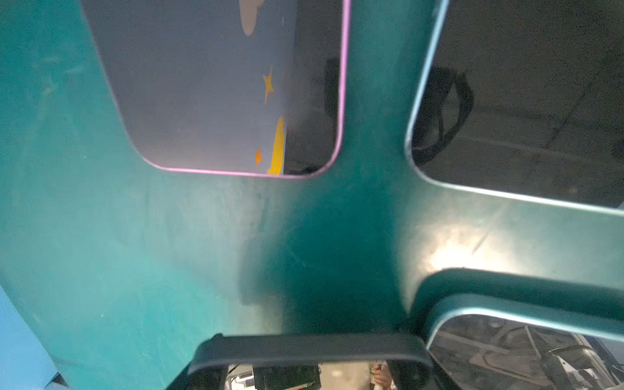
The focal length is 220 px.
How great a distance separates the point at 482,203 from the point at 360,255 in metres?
0.040

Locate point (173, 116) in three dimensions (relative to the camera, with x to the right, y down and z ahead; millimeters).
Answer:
(-43, -30, 70)

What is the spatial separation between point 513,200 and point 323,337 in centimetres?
7.0

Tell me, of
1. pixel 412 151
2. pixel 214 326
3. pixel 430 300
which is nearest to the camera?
pixel 412 151

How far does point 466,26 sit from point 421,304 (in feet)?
0.266

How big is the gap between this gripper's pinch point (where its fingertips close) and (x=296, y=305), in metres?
0.014

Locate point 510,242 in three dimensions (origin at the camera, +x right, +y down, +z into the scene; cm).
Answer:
(6.3, 0.8, 6.7)

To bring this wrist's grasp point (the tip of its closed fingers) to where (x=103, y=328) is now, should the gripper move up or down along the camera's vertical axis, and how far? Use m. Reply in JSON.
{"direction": "down", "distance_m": 0.021}

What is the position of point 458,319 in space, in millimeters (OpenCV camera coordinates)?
(54, 34, 77)

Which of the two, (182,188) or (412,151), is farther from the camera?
(182,188)

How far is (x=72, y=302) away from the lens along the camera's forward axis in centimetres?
14.2

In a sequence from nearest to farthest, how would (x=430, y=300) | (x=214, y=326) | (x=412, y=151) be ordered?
(x=412, y=151), (x=430, y=300), (x=214, y=326)

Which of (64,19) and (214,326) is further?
(214,326)

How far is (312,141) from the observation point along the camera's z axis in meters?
0.066

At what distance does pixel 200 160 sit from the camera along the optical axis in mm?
76

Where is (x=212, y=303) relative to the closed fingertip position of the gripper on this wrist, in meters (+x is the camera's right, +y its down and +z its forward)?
(-0.048, -0.009, 0.018)

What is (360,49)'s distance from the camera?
0.177 feet

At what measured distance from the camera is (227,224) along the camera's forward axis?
88 millimetres

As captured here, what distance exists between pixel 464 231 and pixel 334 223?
41 mm

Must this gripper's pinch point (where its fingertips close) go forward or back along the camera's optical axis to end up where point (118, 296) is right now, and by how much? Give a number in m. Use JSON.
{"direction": "forward", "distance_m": 0.034}

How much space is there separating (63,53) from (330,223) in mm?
102

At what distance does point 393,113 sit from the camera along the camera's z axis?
5.8cm

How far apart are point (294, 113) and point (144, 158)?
0.060m

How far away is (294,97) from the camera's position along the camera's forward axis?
61mm

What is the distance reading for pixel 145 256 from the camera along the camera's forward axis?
107 mm

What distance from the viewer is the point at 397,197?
69 millimetres

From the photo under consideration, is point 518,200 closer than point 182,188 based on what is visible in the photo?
Yes
